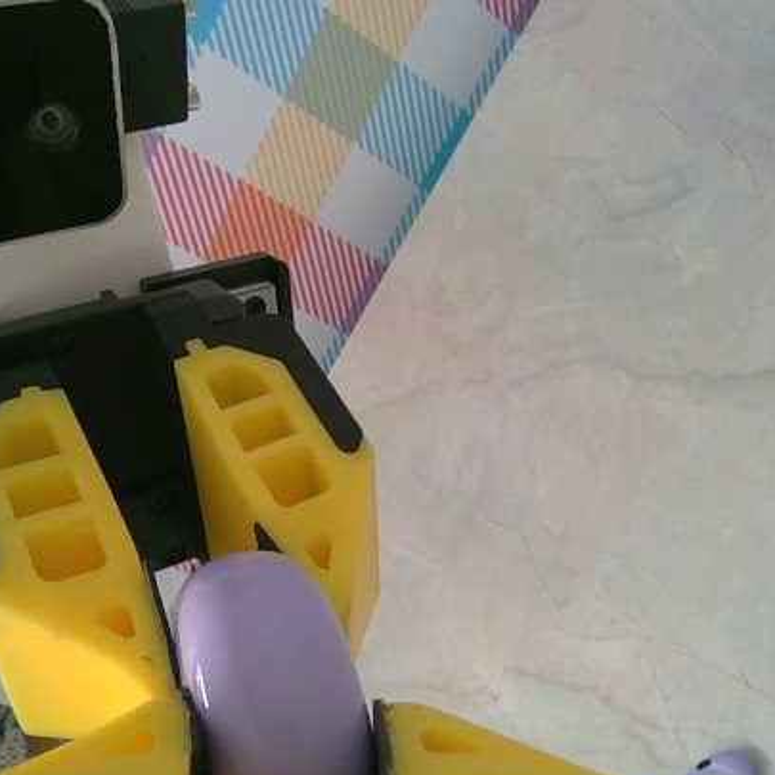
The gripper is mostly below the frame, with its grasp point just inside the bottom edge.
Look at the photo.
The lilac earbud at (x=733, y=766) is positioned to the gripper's right.
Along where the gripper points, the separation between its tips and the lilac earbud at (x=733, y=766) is 157 mm.
